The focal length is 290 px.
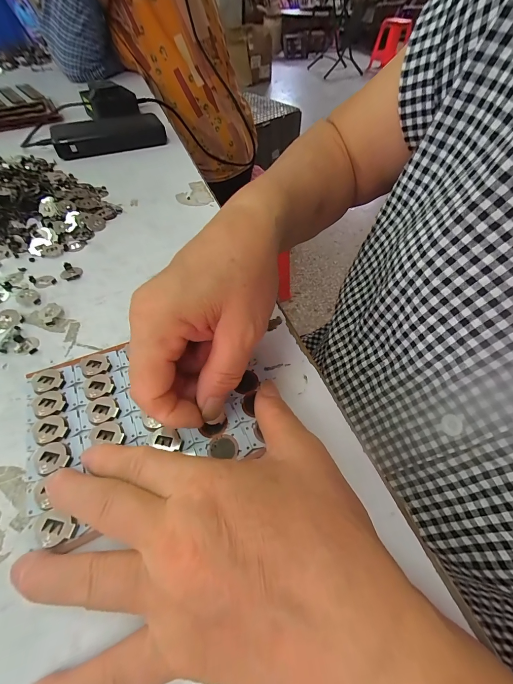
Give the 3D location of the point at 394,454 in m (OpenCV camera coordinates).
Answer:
(0.098, 0.080, 0.205)

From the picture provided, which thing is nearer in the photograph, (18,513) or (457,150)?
(18,513)

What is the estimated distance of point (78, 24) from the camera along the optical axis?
542mm

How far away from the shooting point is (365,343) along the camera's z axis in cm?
22.9

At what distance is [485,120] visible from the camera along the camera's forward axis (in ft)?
0.528

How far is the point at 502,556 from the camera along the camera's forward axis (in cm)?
14.7

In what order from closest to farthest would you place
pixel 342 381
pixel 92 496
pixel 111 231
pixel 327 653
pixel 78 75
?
pixel 327 653
pixel 92 496
pixel 342 381
pixel 111 231
pixel 78 75

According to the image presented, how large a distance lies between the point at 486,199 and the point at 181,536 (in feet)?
0.691

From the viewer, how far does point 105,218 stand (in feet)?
1.043

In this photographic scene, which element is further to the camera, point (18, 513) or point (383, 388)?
point (383, 388)

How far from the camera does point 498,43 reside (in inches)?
5.85

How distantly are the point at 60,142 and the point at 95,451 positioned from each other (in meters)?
0.433

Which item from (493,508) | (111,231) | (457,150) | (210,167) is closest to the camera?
(493,508)

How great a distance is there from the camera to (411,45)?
190mm

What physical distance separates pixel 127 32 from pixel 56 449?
33.11 inches

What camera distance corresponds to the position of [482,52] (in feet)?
0.502

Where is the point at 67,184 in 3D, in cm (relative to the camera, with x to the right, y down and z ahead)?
(-21.7, -18.1, 33.2)

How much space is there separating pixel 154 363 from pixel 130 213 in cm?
26.9

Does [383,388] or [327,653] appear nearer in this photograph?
[327,653]

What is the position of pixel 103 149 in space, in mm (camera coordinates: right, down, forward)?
(-217, -273, 409)

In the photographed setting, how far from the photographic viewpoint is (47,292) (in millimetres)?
249

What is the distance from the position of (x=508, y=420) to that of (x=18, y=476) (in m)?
0.266

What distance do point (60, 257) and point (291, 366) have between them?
0.244 metres
